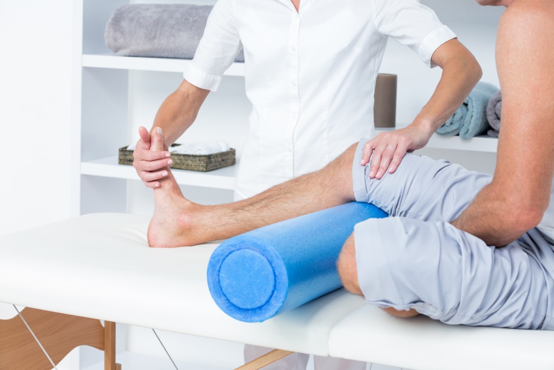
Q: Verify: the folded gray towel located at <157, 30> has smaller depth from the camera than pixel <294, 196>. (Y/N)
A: N
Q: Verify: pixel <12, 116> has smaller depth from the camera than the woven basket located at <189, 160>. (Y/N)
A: N
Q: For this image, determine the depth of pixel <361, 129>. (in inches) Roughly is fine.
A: 98 in
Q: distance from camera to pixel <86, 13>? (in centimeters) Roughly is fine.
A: 301 cm
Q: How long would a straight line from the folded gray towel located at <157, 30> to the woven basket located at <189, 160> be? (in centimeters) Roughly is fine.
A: 39 cm
